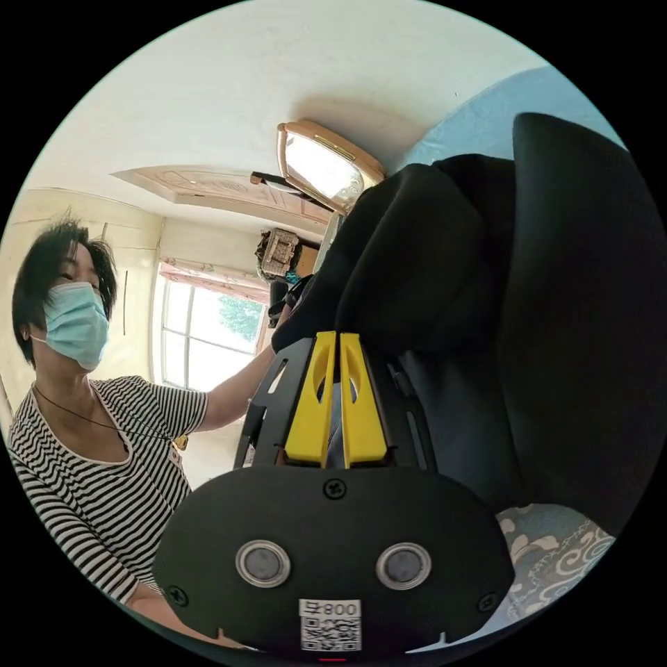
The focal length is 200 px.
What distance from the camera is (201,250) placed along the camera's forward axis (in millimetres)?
2629

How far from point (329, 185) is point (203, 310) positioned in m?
3.602

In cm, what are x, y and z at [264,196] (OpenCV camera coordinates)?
(-63.0, -121.3, 135.9)

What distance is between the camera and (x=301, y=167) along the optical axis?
1.895 ft

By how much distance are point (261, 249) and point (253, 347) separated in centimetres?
200.6

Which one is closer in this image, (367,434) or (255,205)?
(367,434)

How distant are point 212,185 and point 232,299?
7.493ft

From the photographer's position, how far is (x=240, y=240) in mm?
2701

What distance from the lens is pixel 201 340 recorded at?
11.181 feet

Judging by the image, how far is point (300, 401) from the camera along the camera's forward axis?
0.075 metres

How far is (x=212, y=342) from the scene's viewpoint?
3468 millimetres

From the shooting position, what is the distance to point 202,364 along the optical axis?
11.787ft

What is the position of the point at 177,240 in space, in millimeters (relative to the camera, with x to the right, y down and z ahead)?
(-2782, -1697, 2460)

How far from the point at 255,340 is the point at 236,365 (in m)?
0.734

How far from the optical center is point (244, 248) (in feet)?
9.058

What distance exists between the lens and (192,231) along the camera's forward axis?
2.478 m

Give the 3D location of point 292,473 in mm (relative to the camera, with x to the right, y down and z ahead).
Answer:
(-13, 39, 47)

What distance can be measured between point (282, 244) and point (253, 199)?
677 millimetres

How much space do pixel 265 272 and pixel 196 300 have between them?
1.869m

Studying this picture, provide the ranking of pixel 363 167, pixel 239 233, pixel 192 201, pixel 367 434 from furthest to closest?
pixel 239 233
pixel 192 201
pixel 363 167
pixel 367 434

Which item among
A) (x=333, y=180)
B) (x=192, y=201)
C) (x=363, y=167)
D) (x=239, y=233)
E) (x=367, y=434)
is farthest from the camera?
(x=239, y=233)

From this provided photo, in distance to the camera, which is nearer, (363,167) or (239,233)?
(363,167)

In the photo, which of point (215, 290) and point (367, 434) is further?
point (215, 290)
